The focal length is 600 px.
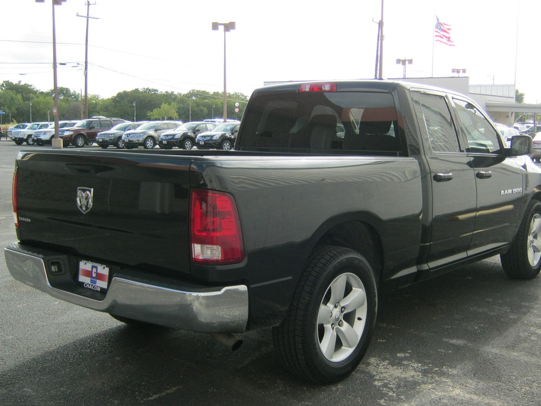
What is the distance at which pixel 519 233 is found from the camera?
18.5ft

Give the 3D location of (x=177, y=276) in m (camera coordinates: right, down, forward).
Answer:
(-0.47, 0.37, 3.00)

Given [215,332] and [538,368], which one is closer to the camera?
[215,332]

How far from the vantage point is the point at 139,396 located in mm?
3305

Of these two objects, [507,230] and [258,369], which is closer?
[258,369]

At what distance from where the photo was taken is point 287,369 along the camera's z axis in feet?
11.2

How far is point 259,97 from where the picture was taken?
5125 millimetres

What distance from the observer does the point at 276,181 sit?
3123 mm

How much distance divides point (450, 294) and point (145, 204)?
3406 mm

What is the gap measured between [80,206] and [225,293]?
1.06 metres

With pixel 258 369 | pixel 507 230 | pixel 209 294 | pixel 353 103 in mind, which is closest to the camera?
pixel 209 294

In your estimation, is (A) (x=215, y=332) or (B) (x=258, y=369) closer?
(A) (x=215, y=332)

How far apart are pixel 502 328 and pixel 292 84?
2.50 metres

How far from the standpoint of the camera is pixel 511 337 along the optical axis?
429 cm

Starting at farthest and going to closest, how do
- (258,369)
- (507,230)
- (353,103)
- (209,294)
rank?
(507,230), (353,103), (258,369), (209,294)

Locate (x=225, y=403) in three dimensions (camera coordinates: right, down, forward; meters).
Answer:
(-0.24, 1.08, 3.22)

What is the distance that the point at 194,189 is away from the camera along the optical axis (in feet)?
9.43

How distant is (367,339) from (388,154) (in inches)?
54.4

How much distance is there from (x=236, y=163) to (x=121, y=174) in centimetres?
64

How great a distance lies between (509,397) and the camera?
334cm

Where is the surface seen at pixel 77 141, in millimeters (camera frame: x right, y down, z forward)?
(-12433, -3941, 38523)

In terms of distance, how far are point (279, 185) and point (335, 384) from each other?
4.12 feet

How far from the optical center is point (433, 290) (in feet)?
18.4
